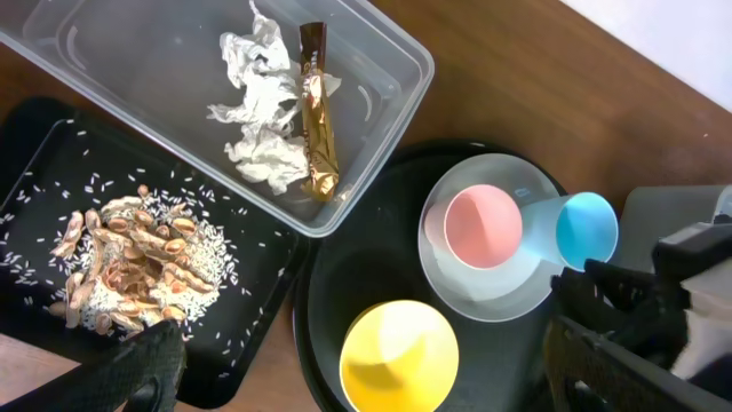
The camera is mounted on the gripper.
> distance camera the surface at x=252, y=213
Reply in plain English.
Roughly 14.5 in.
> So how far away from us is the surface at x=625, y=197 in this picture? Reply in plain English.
About 19.1 in from the camera.
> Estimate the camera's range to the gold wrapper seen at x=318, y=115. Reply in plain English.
The camera is 13.7 in from the gold wrapper seen at x=318, y=115.
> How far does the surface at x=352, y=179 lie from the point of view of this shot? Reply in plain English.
Roughly 14.7 in.
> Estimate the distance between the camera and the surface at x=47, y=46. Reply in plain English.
It's 12.9 in away.
